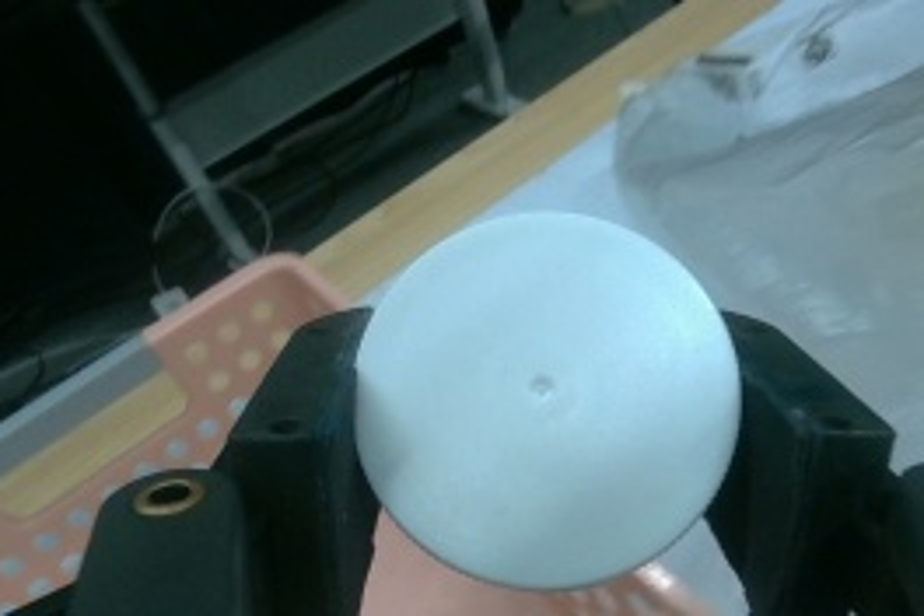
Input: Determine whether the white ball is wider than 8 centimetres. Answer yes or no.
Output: No
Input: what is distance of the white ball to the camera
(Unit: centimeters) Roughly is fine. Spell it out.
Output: Nine centimetres
